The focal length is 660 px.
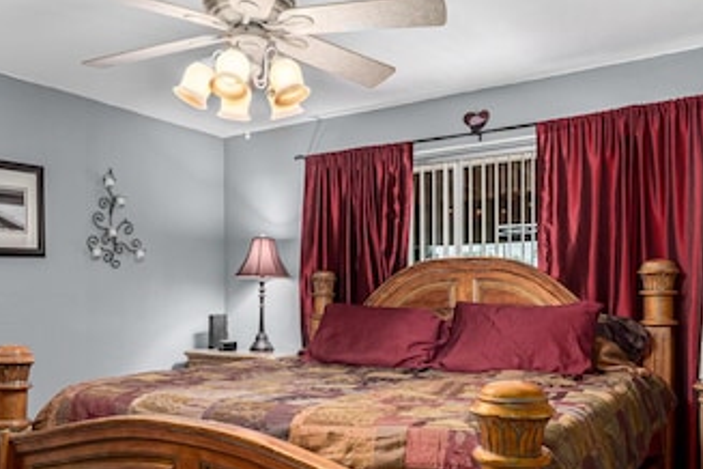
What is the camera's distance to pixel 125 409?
2071 mm

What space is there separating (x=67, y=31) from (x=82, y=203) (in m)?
1.20

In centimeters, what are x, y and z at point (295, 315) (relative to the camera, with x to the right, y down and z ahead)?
(-40, 57, 453)

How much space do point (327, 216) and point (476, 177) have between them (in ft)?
3.27

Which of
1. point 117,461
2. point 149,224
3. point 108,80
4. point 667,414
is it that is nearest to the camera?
point 117,461

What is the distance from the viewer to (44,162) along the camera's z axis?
367cm

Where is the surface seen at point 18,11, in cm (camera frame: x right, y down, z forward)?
(-141, -93, 277)

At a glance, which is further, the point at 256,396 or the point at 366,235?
the point at 366,235

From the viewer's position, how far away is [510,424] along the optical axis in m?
1.32

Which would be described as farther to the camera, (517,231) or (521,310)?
(517,231)

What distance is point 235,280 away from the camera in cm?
484

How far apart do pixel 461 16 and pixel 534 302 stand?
4.90 ft

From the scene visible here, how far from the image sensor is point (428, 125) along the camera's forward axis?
13.6 feet

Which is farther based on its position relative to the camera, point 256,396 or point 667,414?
point 667,414

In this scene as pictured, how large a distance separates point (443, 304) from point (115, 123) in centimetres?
233

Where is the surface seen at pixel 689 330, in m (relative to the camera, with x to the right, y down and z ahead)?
(1.59, 0.47, 3.21)

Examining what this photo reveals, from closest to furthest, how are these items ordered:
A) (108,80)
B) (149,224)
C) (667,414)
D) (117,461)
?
(117,461) < (667,414) < (108,80) < (149,224)

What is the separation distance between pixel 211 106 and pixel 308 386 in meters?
2.30

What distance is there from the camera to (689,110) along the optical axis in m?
3.32

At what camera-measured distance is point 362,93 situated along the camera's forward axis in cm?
400

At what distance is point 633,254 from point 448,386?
1406mm

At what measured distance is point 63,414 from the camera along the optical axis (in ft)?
7.30

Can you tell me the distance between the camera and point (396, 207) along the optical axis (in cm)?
414
